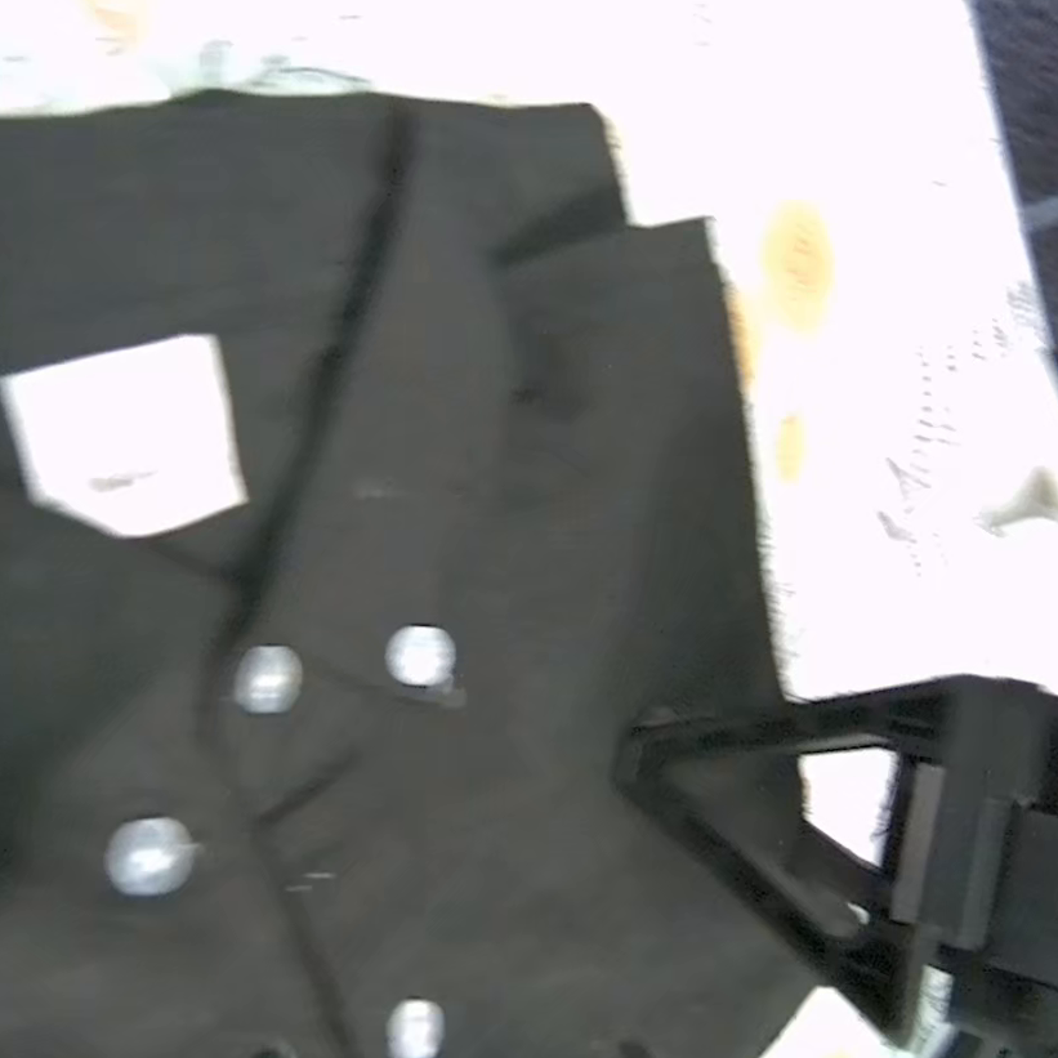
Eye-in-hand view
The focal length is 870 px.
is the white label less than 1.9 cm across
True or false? False
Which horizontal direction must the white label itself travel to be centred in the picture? Right
